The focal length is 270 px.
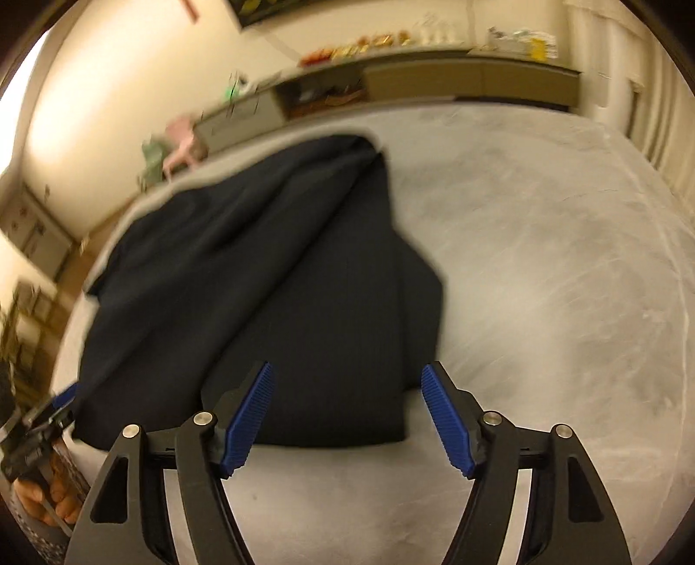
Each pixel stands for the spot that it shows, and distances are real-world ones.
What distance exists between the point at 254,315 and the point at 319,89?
171.3 cm

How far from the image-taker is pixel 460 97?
1.05m

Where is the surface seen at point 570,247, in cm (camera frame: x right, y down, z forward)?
(19.7, -4.1, 17.1)

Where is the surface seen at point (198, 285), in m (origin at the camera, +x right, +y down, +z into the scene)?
(-0.128, -0.007, 0.209)

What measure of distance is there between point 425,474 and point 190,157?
7.517 feet

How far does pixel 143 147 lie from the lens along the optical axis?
1761 millimetres

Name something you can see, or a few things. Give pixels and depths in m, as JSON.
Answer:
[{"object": "dark navy cloth garment", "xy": [278, 277], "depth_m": 0.207}, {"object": "pale grey counter", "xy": [542, 268], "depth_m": 0.172}]

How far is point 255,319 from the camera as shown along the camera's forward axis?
0.20 metres

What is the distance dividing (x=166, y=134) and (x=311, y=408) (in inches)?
106.38

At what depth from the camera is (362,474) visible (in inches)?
5.56

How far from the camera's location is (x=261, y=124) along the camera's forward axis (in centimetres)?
136.0

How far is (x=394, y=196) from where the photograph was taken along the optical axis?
0.26 m

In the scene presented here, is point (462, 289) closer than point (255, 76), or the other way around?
point (462, 289)

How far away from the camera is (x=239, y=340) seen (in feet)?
0.63

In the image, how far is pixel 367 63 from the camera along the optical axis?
1015 mm

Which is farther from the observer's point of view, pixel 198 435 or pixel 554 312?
pixel 554 312

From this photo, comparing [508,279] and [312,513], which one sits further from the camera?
[508,279]

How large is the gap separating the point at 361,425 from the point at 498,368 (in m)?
0.10
